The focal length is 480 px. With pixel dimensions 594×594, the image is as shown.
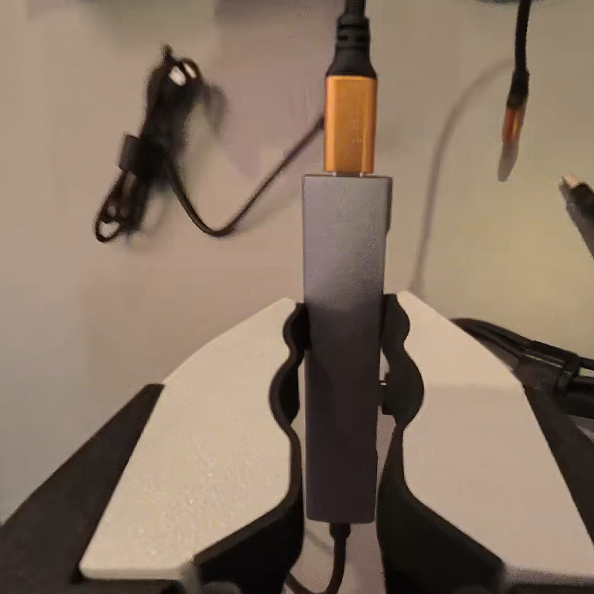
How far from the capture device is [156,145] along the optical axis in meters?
0.327

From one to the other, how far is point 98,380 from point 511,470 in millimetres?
330

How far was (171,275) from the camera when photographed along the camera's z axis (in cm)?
33.7

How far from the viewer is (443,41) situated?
0.916 ft

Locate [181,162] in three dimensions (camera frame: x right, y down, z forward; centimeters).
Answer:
(-7.3, -8.8, 34.4)

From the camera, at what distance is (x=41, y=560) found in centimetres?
6.5

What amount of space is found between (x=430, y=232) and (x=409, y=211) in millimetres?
18

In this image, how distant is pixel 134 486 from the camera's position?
75 millimetres

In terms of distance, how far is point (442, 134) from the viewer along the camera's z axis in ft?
0.896

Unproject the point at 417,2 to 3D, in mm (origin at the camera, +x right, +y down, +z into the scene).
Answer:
(72, -169, 289)

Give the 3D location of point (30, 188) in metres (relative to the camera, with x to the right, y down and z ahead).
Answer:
(-0.195, -0.078, 0.398)

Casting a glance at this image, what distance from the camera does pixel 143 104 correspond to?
0.362 metres

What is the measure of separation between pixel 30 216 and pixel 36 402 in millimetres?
139

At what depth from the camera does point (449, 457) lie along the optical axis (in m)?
0.075

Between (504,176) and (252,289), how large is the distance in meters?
0.161

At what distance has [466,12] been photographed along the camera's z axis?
0.904ft
